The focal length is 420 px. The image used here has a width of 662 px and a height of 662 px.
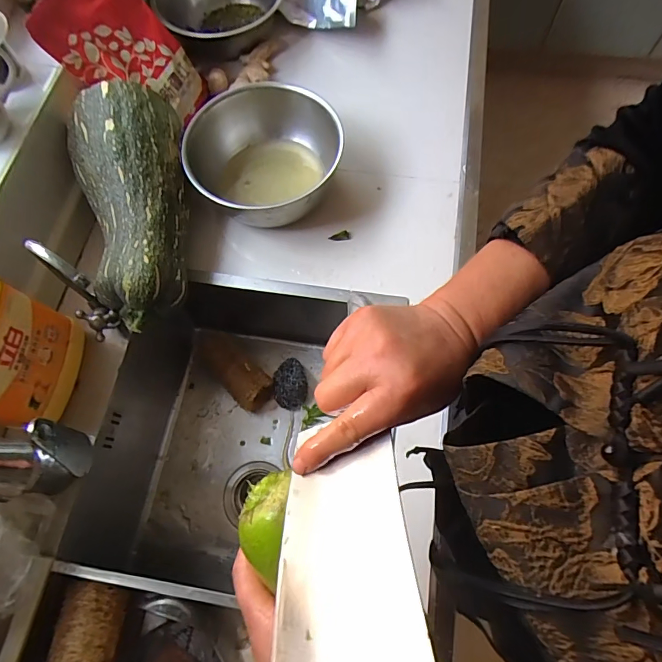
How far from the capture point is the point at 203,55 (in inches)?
30.50

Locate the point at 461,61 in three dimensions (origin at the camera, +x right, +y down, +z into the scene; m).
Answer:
(0.269, -0.556, 0.864)

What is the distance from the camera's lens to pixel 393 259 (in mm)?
613

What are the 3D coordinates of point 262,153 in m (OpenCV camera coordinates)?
(-0.114, -0.294, 0.695)

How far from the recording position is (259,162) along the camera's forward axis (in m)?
0.690

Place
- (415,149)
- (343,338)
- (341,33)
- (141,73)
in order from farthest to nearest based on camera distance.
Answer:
1. (415,149)
2. (341,33)
3. (141,73)
4. (343,338)

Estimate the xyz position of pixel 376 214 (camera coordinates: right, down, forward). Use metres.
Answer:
(0.069, -0.178, 0.641)

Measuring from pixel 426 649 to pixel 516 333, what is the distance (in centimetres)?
16.6

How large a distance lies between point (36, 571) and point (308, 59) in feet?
3.033

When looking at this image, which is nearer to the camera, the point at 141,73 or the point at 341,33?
the point at 141,73

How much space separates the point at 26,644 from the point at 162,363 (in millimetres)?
447

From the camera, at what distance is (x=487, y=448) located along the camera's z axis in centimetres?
22.5

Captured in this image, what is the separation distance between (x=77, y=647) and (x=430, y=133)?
1.101 meters

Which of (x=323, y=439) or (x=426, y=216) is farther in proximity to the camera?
(x=426, y=216)

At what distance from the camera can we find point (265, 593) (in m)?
0.270

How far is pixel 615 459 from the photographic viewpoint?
195 mm

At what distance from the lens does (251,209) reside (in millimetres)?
556

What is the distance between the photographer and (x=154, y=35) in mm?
617

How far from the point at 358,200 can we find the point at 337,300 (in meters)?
0.171

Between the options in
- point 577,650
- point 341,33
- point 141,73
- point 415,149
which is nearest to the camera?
point 577,650

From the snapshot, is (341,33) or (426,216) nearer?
(426,216)

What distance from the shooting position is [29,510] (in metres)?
0.484

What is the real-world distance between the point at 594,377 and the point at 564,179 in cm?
15.2
